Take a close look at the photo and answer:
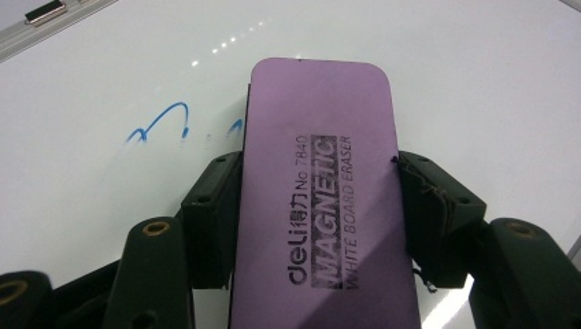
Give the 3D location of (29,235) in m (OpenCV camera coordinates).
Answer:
(-0.102, 0.027, 0.115)

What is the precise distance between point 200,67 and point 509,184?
14.8 cm

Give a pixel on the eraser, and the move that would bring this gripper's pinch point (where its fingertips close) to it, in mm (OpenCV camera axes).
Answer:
(318, 199), offset (-2, 2, -31)

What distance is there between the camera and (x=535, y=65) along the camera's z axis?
148 millimetres

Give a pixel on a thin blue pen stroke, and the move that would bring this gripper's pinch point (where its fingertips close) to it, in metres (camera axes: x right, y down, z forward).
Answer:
(154, 121), offset (-0.071, -0.027, 0.020)

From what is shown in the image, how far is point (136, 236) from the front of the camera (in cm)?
6.1

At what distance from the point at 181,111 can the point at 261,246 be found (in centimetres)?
8.5

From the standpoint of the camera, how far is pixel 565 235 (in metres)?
0.116

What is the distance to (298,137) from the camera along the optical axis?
8.9 cm

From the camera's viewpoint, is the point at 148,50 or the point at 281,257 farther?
the point at 148,50

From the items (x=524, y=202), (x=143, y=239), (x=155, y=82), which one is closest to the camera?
(x=143, y=239)

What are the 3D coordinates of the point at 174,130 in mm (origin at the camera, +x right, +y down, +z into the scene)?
(-52, -15, 132)

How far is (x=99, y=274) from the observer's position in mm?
61

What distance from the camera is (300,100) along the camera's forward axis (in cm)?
9.4

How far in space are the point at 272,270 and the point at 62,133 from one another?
11.9 cm

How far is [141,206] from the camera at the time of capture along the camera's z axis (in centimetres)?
11.9

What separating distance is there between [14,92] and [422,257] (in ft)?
0.606

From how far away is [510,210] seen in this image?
0.393ft

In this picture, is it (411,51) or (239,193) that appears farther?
(411,51)
